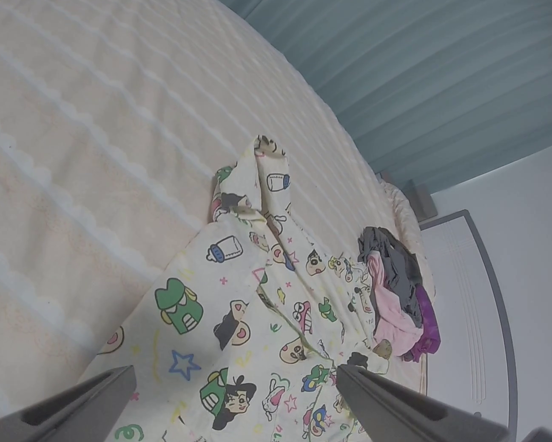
**Question:** How far into the scene is the spot at (280, 340), counting from the camera in centimeters? Round it. Digits only.
**Answer:** 24

**Question:** I need to know which of the spot at (131, 417) and the spot at (106, 220) is farther from the camera.
**Answer:** spot at (106, 220)

**Question:** Between the spot at (313, 165) and the spot at (350, 353), how far is it in centimeters? Round it. Digits only.
**Answer:** 43

**Question:** In this picture, how far from the camera is the spot at (326, 380) in centimeters? Round it. Digits only.
**Answer:** 28

**Question:** Measure how far the spot at (131, 417) and the spot at (106, 220) are from each other. Answer in centimeters. Round it. Digits only.
**Answer:** 17

**Question:** Depth check: is the spot at (350, 353) in front of the spot at (313, 165) from the camera's point of view? Yes or no?
**Answer:** Yes

**Question:** Give me the depth of the spot at (67, 136). Answer in centimeters. Round it. Digits only.
**Answer:** 15

